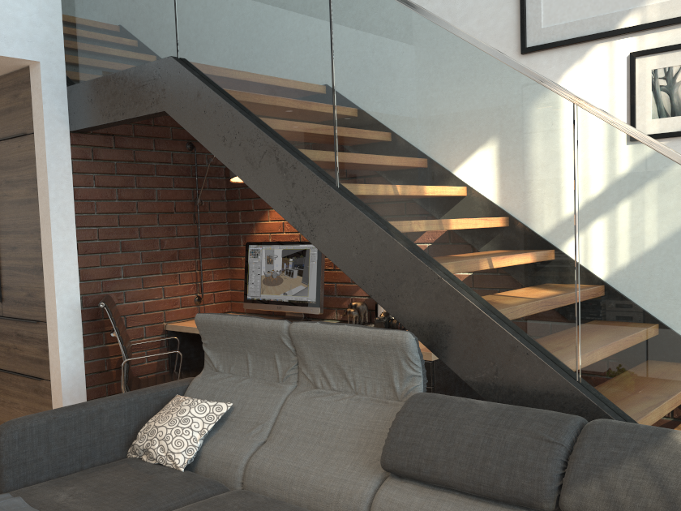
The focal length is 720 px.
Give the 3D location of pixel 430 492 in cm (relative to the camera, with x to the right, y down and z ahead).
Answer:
(30, 78, 235)

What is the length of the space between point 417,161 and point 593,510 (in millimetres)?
1412

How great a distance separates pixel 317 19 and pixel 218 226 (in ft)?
8.03

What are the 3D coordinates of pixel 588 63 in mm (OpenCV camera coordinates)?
(1203, -927, 3505)

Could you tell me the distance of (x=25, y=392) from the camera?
4660mm

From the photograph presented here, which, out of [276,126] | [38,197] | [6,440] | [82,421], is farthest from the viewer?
[38,197]

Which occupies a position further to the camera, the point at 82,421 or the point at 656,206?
the point at 82,421

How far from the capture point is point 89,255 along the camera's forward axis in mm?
4501

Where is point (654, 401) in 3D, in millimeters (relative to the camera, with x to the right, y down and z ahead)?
(995, 461, 2262)

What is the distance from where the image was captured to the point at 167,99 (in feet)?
12.3

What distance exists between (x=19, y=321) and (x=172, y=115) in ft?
6.25

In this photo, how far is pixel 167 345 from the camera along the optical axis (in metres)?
4.93

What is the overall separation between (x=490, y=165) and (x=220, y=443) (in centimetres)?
159

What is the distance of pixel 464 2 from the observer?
12.9 feet

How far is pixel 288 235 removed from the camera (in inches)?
194

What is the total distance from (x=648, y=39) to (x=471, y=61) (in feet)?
3.95

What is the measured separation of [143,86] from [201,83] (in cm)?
49

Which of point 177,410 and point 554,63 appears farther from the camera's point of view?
point 554,63

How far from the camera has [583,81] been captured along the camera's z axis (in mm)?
3528

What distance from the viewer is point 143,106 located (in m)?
3.88

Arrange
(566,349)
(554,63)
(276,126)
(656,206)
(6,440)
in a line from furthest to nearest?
1. (554,63)
2. (276,126)
3. (6,440)
4. (566,349)
5. (656,206)

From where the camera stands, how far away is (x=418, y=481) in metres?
2.41

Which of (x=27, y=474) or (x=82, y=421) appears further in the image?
(x=82, y=421)
